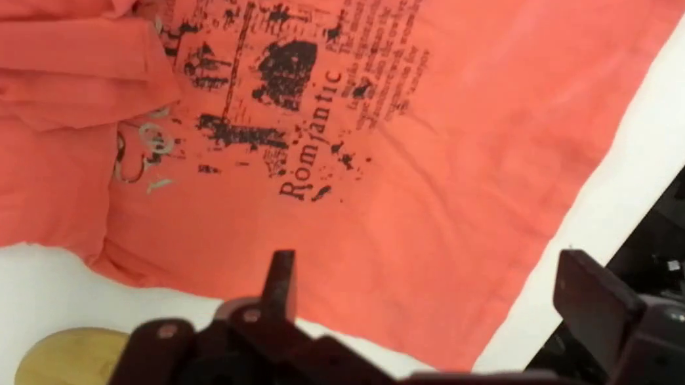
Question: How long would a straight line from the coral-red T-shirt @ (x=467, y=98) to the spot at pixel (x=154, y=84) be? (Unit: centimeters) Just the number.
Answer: 21.8

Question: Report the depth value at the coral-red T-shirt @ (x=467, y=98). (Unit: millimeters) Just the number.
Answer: 349

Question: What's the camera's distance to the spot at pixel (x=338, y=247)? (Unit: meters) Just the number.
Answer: 0.387

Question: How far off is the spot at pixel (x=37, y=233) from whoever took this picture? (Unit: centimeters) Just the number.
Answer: 36.7

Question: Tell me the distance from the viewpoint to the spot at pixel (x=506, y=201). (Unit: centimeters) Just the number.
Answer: 37.1

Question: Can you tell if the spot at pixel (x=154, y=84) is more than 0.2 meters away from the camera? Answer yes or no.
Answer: yes

